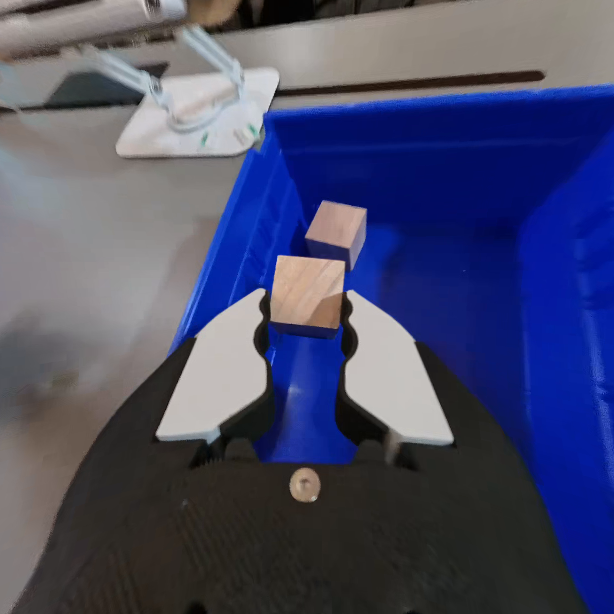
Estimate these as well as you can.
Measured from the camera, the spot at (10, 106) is 50 cm away.
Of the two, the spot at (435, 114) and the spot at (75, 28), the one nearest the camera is the spot at (435, 114).
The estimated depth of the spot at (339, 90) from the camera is 33 cm.
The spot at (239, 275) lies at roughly 16 cm from the camera.
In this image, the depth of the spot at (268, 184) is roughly 19 cm.
